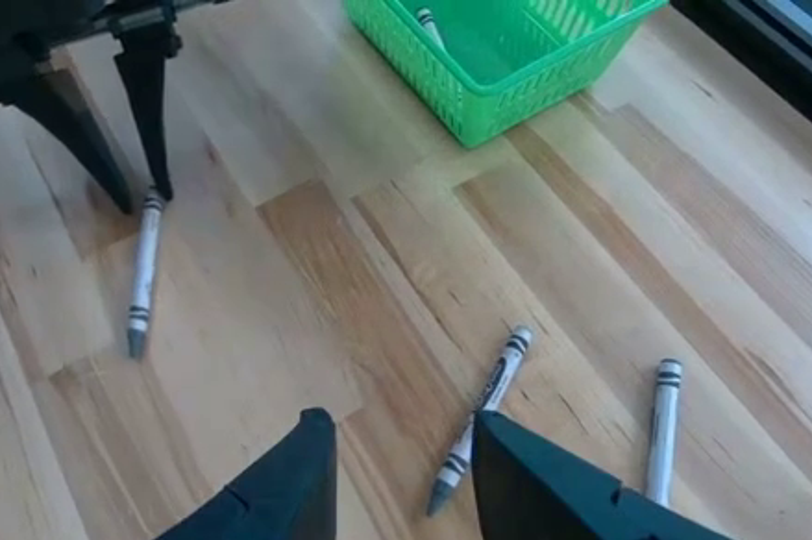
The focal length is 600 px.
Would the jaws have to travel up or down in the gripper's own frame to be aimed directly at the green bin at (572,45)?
up
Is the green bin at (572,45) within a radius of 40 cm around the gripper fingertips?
yes
